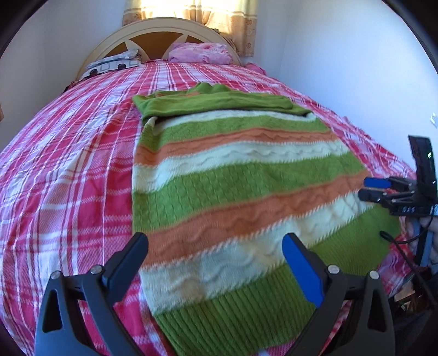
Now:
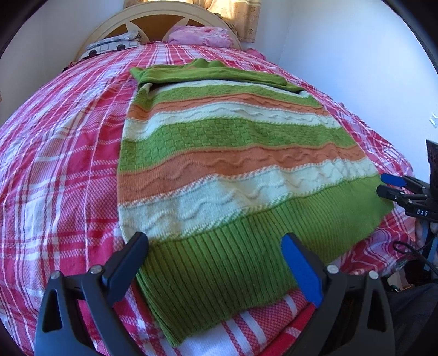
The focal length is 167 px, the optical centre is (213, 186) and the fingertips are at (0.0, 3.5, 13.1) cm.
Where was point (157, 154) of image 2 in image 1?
[172, 212]
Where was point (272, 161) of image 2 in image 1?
[288, 211]
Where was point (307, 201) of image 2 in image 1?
[320, 248]
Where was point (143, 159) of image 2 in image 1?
[157, 217]
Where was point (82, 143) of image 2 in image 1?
[90, 193]
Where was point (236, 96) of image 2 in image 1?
[246, 133]
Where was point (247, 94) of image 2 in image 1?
[257, 130]
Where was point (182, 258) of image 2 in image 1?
[208, 317]
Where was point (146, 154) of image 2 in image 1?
[161, 211]
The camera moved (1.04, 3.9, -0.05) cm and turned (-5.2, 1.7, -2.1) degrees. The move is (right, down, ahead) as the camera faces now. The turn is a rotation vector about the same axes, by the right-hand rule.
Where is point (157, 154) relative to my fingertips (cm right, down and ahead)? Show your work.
In image 1: (172, 212)
Lens distortion: small
Corrected for the turn = (172, 212) rotated by (5.2, -1.7, 2.1) degrees = (166, 195)
Shift in y = 195 − 154 = 41 px
Pixels from centre = 195 − 186 = 9 px
Depth = (focal length × move down − pixels from centre × move ahead) ÷ shift = (167 × 3.9 − 9 × (-0.05)) ÷ 41 = (651.3 − (-0.45)) ÷ 41 = 651.75 ÷ 41 = 15.9 cm
Right of the camera ≈ -5.6 cm
Down from the camera ≈ -3.3 cm
From the fingertips = (right, down, depth) − fingertips = (-5.6, -3.3, 15.9) − (0.0, 3.5, 13.1) = (-5.6, -6.8, 2.8) cm
Is that point where the fingertips would close? no
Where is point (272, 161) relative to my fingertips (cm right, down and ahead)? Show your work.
In image 1: (288, 211)
Lens distortion: too large to triangulate
Estimated depth ≈ 16.2 cm
Right of the camera ≈ 6.0 cm
Down from the camera ≈ -2.5 cm
From the fingertips = (right, down, depth) − fingertips = (6.0, -2.5, 16.2) − (0.0, 3.5, 13.1) = (6.0, -6.0, 3.1) cm
Is that point where the fingertips would close? no
